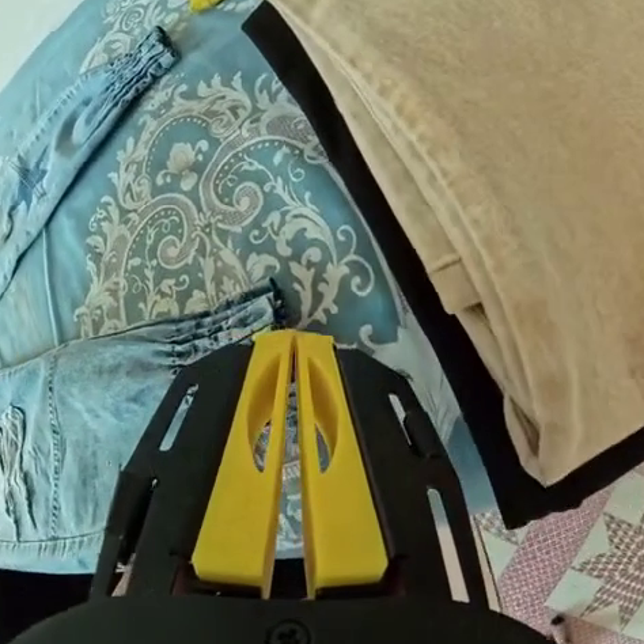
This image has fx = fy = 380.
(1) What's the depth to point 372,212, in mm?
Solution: 187
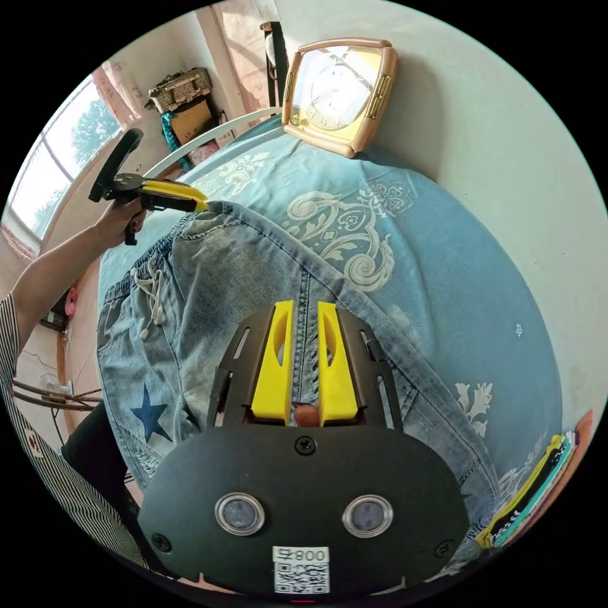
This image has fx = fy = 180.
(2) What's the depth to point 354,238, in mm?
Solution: 276
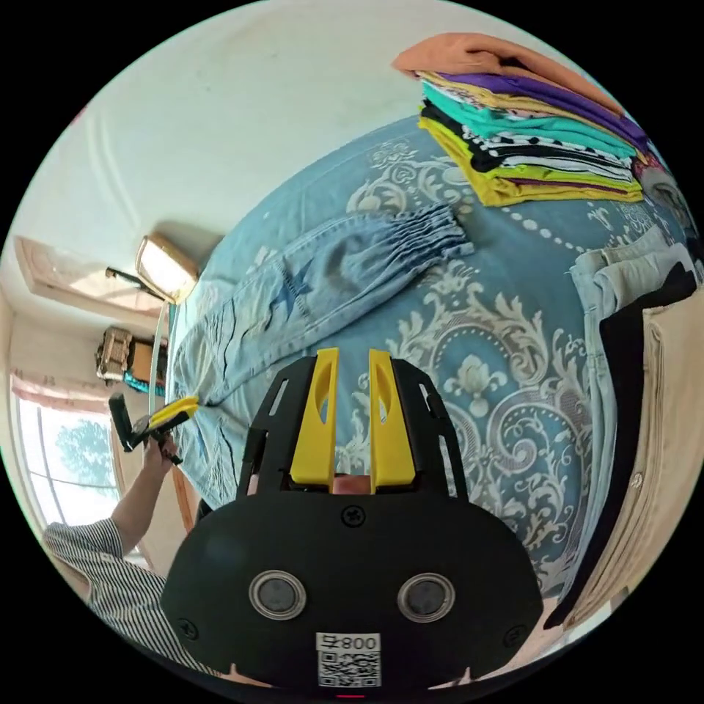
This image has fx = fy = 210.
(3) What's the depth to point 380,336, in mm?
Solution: 254
